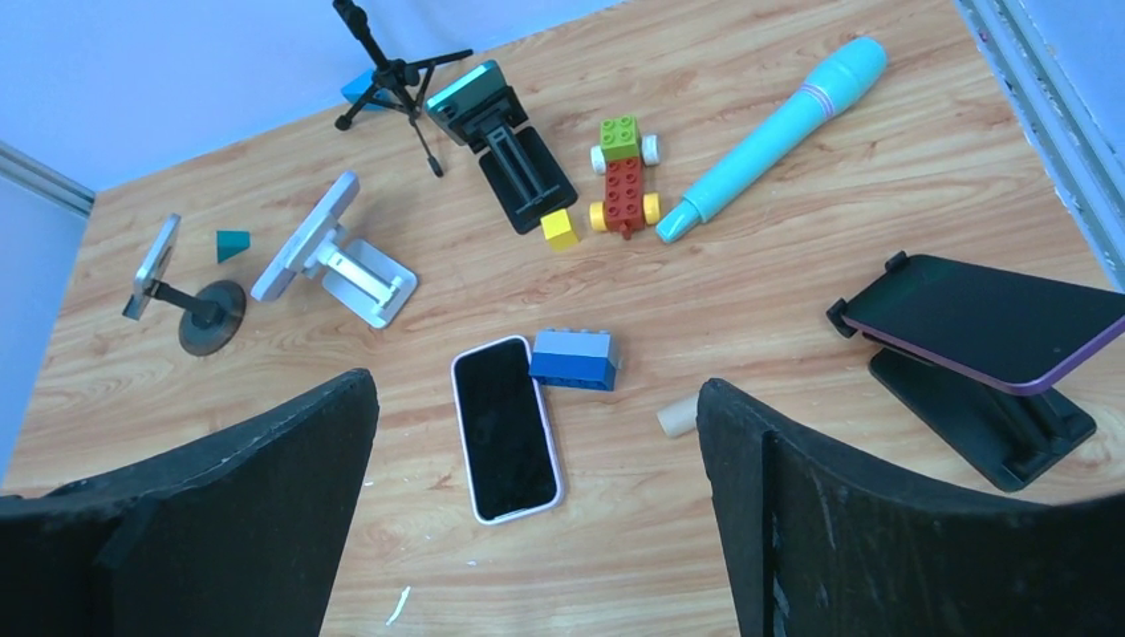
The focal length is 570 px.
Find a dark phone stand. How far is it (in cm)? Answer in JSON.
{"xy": [526, 175], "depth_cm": 53.3}
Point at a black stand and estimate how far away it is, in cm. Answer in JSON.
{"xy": [396, 73], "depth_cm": 61.9}
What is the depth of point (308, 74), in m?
0.70
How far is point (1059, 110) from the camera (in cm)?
45.9
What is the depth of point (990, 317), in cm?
30.9
